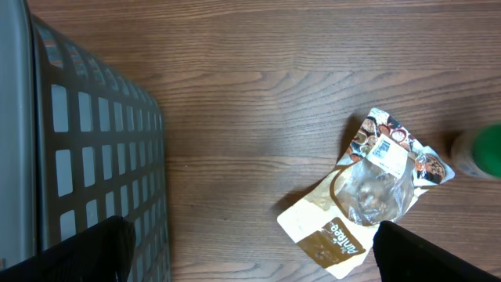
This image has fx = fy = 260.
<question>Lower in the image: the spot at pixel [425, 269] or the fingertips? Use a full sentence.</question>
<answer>The spot at pixel [425, 269] is lower in the image.</answer>
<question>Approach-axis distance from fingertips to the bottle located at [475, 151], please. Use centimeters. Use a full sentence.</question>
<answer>Along the gripper's pointing direction, the bottle located at [475, 151] lies ahead of the fingertips by 19 centimeters.</answer>
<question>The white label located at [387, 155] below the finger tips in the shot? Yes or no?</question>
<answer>No.</answer>
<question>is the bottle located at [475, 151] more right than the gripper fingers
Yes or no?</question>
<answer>yes</answer>
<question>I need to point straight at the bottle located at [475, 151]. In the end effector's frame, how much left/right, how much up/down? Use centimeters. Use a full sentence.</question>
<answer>It's 26 centimeters to the right and 7 centimeters down in the gripper's frame.</answer>
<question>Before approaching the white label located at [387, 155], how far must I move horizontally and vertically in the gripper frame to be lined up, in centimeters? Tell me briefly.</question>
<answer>You'd move 17 centimeters to the right and 8 centimeters down.</answer>
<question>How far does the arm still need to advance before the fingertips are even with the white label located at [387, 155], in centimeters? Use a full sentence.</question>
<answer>Moving straight along its axis, the tool tip reaches the level of the white label located at [387, 155] after 21 centimeters.</answer>
